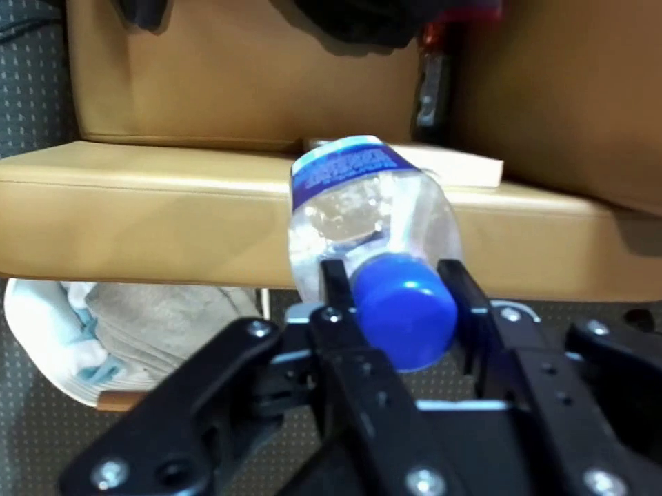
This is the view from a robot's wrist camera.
Question: Report the depth value at pixel <201, 235>. (Unit: centimeters) Leave out the unit.
Answer: 44.1

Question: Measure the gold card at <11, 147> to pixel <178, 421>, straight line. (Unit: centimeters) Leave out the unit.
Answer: Not found.

Question: From this vantage point, how far off is pixel <54, 451> (centimeters)? Leave out the unit.
Answer: 122.5

